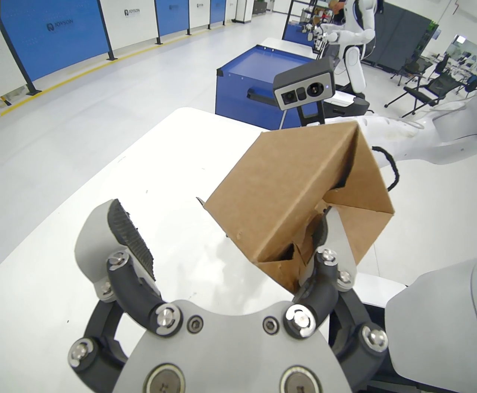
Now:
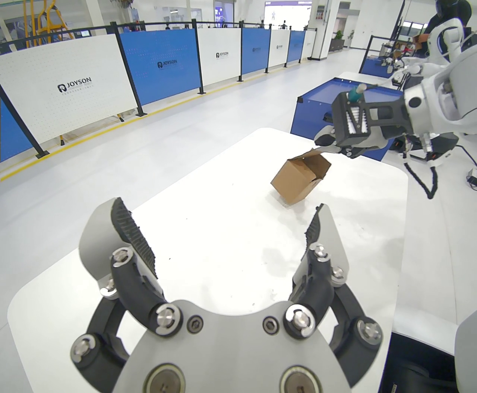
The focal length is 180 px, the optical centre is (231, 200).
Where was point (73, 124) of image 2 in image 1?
out of view
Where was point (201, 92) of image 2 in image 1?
[111, 58]
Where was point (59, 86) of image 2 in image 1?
out of view
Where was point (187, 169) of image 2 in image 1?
[105, 159]
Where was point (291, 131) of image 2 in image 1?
[216, 112]
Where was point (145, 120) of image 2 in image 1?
[40, 99]
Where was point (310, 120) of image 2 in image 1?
[233, 97]
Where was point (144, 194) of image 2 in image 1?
[52, 199]
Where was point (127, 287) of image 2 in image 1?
on the gripper
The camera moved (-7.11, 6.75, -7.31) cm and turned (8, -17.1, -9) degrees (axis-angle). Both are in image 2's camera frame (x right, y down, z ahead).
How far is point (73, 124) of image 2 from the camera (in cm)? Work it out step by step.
Match in image 1: out of view, so can't triangulate
Depth by eye ~ 215.1 cm
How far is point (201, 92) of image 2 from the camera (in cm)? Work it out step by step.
Match in image 1: (111, 58)
Lens distortion: too large to triangulate
Depth by eye ~ 348.0 cm
